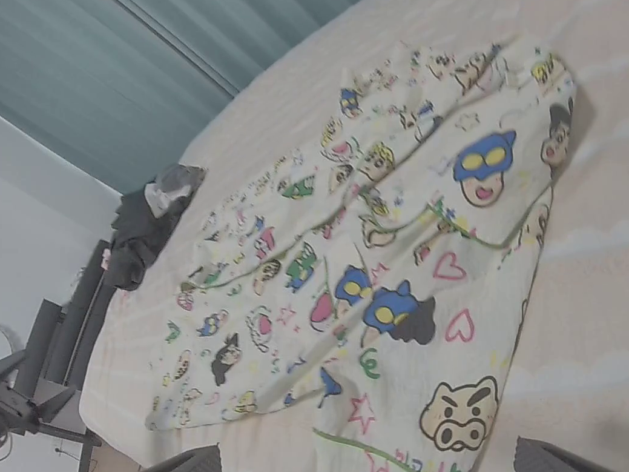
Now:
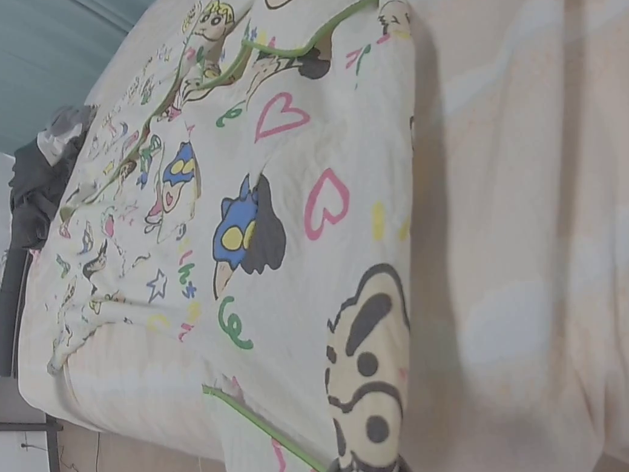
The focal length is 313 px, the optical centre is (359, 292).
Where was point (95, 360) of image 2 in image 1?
[227, 449]
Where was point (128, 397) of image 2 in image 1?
out of view
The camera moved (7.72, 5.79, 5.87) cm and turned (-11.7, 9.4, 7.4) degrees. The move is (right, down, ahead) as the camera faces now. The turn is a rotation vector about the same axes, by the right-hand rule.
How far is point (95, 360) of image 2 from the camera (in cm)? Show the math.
In image 1: (227, 449)
Lens distortion: too large to triangulate
Estimated depth ≈ 22.9 cm
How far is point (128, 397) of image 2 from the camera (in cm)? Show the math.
In image 1: out of view, so can't triangulate
Estimated depth ≈ 19.2 cm
